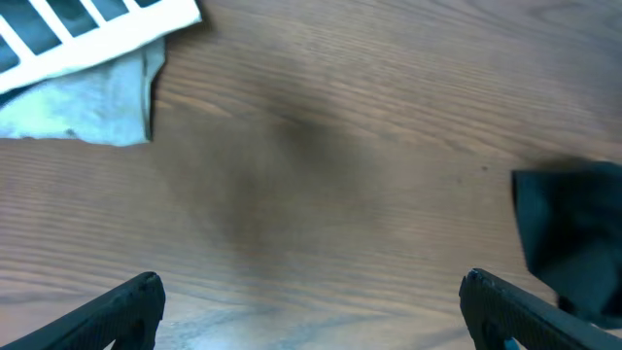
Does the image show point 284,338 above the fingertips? no
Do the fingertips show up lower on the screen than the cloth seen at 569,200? yes
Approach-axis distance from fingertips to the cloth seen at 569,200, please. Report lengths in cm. 23.2 cm
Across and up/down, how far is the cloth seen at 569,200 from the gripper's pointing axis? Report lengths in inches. right by 11.3 in, down by 4.2 in
